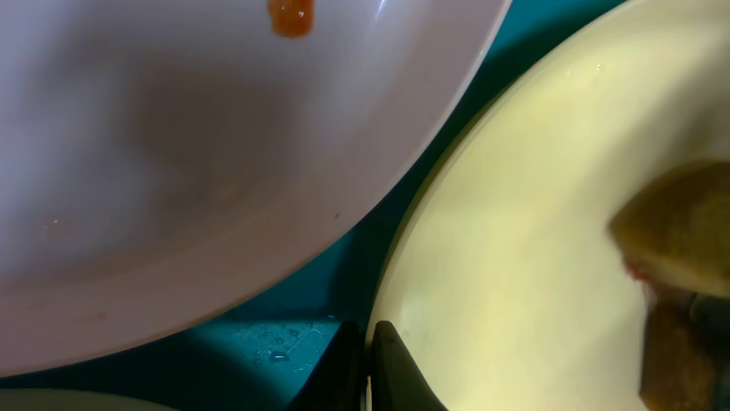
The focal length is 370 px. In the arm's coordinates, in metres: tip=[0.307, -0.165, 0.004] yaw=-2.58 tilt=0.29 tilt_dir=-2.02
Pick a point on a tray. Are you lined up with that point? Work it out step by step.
Tray: pixel (262, 341)
Spot straight below the gripper: (354, 316)
Offset right in the picture ≈ -0.025 m
Offset up in the picture ≈ -0.004 m
Picture right, in the arm's axes = (cos(yaw), sin(yaw)) = (cos(-2.58), sin(-2.58)) = (-0.846, -0.533)
Picture up, in the arm's axes = (-sin(yaw), cos(yaw)) = (0.533, -0.846)
Move = offset right * picture right + offset up * picture up = -0.025 * (-0.846, -0.533) + (-0.004) * (0.533, -0.846) = (0.019, 0.017) m
Goal = tip + move = (0.307, -0.165) + (0.019, 0.017) = (0.326, -0.148) m
Distance to move = sqrt(0.019^2 + 0.017^2) = 0.025 m
Lined up (within 0.02 m)? 0.025 >= 0.02, so no
